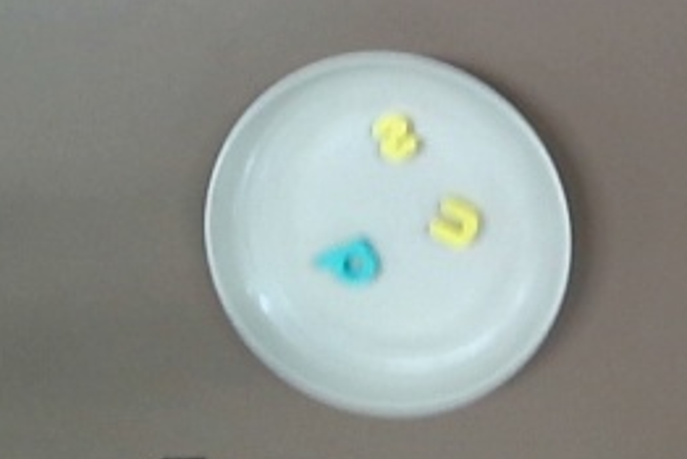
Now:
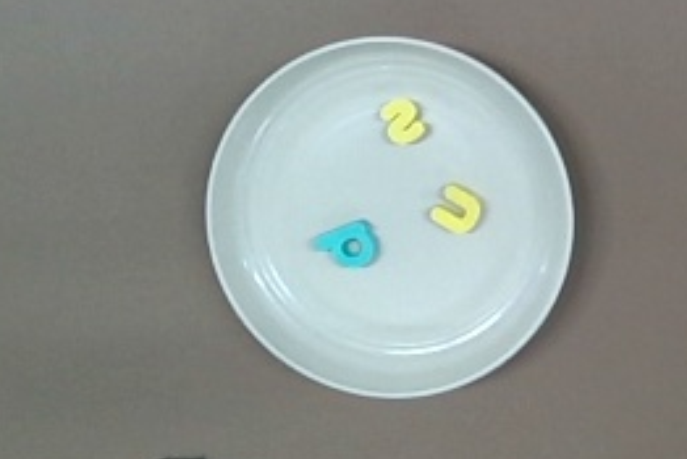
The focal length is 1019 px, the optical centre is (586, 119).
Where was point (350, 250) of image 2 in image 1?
[351, 268]
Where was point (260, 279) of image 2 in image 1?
[264, 300]
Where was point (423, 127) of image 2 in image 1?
[416, 141]
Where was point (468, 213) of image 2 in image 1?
[466, 226]
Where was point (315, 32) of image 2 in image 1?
[303, 51]
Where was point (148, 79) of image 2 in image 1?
[141, 107]
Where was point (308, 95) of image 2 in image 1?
[298, 116]
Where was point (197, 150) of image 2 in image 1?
[195, 175]
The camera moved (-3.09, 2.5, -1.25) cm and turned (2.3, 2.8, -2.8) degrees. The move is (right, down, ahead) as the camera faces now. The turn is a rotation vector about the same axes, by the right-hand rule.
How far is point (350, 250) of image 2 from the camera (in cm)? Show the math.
Same point in image 1: (351, 268)
Lens distortion: small
Corrected for the turn = (351, 268) rotated by (-2.3, -2.8, 2.8) degrees = (288, 299)
Parallax in x = 288 - 350 = -62 px
Pixels from centre = 288 - 586 = -298 px
Depth = (focal length * move right - pixels from centre * move ahead) / parallax = (1019 * (-3.09) - (-298) * (-1.25)) / (-62) = (-3148.71 - 372.5) / (-62) = -3521.21 / (-62) = 56.8 cm
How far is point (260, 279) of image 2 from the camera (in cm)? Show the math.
Same point in image 1: (264, 300)
Lens distortion: small
Corrected for the turn = (264, 300) rotated by (-2.3, -2.8, 2.8) degrees = (196, 328)
Parallax in x = 196 - 260 = -64 px
Pixels from centre = 196 - 586 = -390 px
Depth = (focal length * move right - pixels from centre * move ahead) / parallax = (1019 * (-3.09) - (-390) * (-1.25)) / (-64) = (-3148.71 - 487.5) / (-64) = -3636.21 / (-64) = 56.8 cm
